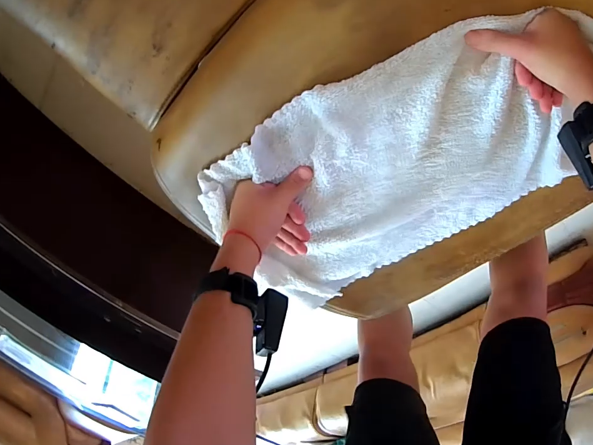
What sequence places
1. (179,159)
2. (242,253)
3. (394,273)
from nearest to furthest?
(242,253)
(179,159)
(394,273)

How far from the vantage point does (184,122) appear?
17.71 inches

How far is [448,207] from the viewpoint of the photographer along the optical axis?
0.45 metres

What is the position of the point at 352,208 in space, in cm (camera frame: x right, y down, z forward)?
(6.7, -1.7, 45.6)

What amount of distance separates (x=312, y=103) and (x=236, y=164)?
0.400 feet

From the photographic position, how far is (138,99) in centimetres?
50.5

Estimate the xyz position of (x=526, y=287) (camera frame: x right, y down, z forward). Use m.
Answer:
(0.402, 0.117, 0.583)

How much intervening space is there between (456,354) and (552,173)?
42.91 inches

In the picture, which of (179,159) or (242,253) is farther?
(179,159)

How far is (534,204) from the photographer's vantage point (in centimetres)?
43.7

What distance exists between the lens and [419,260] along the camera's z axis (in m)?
0.54

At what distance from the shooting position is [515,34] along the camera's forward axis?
0.929 feet

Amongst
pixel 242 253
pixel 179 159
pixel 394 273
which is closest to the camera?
pixel 242 253

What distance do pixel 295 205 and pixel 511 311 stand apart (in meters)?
0.42

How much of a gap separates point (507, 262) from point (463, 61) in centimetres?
46.7

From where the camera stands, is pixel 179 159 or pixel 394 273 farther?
pixel 394 273

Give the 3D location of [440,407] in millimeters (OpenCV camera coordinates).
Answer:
(495, 687, 1216)

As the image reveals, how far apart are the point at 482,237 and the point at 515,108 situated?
8.10 inches

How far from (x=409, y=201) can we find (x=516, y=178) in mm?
136

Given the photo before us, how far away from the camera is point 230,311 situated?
34.4 centimetres

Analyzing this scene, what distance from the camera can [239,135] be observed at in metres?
0.41

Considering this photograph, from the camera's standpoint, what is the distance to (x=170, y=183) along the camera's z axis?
0.49 m
